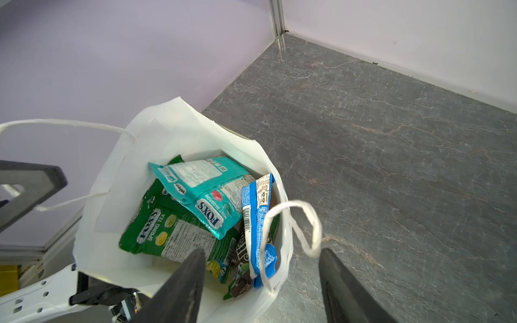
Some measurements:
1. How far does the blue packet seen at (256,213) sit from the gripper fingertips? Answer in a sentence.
The straight-line distance between the gripper tips and the blue packet seen at (256,213) is 0.116m.
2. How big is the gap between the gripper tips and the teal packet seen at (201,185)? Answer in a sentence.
Right now, the teal packet seen at (201,185) is 0.157m from the gripper tips.
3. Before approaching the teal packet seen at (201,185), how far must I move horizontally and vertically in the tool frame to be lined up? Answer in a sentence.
The in-plane displacement from the gripper axis to the teal packet seen at (201,185) amounts to 0.076m to the left and 0.045m down.
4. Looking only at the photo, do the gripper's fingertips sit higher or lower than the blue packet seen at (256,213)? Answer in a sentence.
In the photo, the gripper's fingertips appear lower than the blue packet seen at (256,213).
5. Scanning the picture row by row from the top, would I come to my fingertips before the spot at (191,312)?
Yep.
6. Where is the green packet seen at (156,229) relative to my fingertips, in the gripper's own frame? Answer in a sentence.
In the end effector's own frame, reaching the green packet seen at (156,229) takes a move of 0.135m to the left, 0.095m down and 0.107m forward.
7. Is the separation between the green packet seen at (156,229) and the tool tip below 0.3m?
yep
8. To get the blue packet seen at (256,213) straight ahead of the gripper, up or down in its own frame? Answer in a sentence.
For pointing at the blue packet seen at (256,213), the required vertical shift in the tool frame is down.
